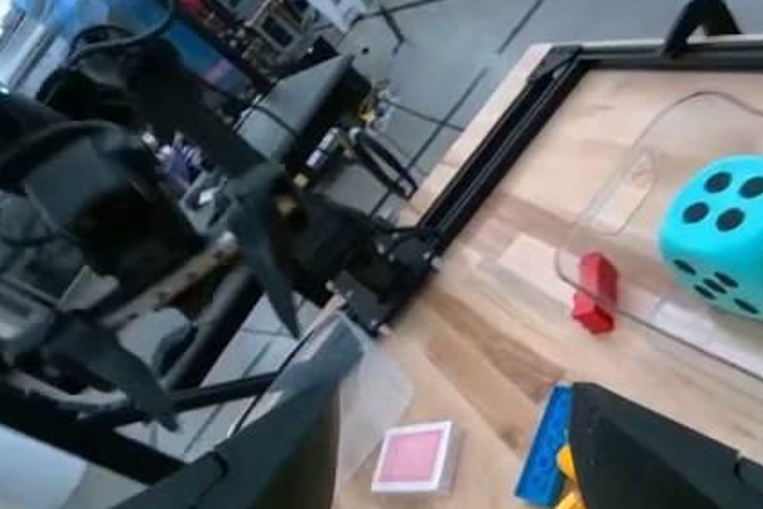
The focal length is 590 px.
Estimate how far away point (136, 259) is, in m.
0.329
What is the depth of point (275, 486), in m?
0.069
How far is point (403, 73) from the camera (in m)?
3.949
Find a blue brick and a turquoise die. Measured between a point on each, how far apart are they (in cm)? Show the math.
Blue brick: pixel (542, 481), depth ≈ 45.0 cm
Turquoise die: pixel (738, 204), depth ≈ 36.1 cm
Gap across the image ≈ 22.2 cm
Depth gap = 45.0 - 36.1 = 8.9 cm
Distance = sqrt(gap across the image^2 + depth gap^2) = sqrt(22.2^2 + 8.9^2) = 23.9 cm
